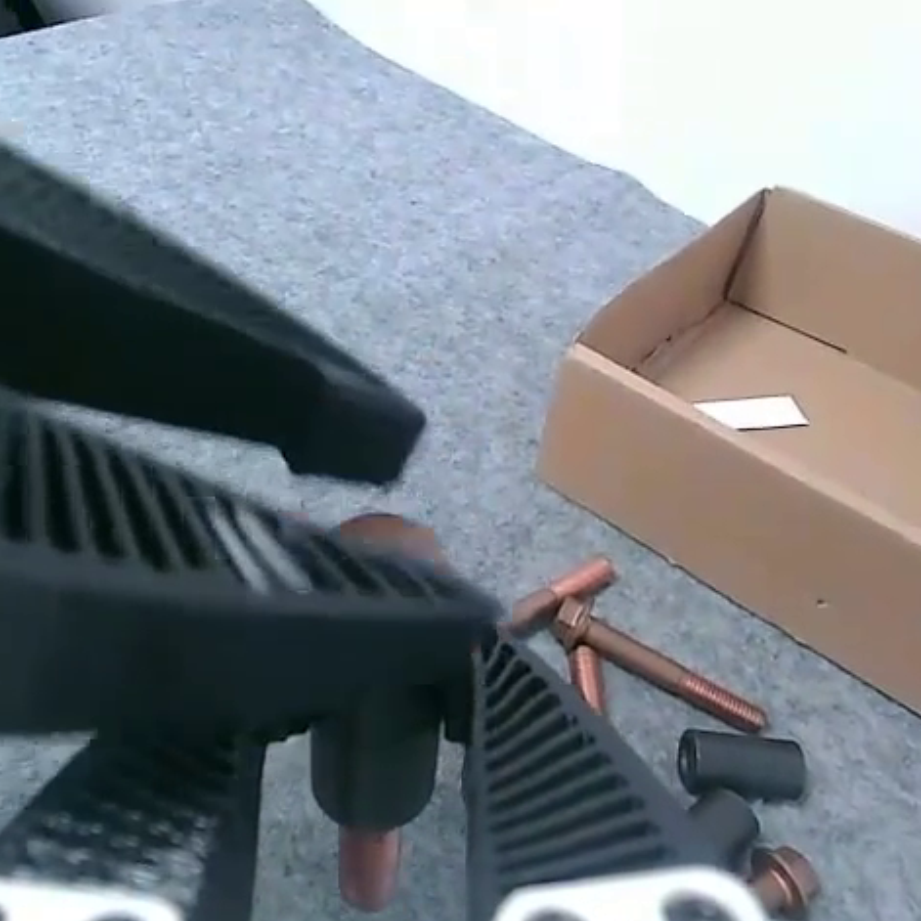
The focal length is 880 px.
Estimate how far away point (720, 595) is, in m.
0.337
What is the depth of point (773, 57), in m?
0.474
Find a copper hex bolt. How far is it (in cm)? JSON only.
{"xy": [783, 875], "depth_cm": 25.6}
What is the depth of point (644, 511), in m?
0.333
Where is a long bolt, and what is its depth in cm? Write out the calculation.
Location: (579, 626)
Edges: (557, 614), (751, 732)
Size in the image = √((751 - 557)² + (732 - 614)²) = 227 px
True size ≈ 7.5 cm
Distance = focal length × true size / size in the image = 880 × 7.5 / 227 = 29.1 cm
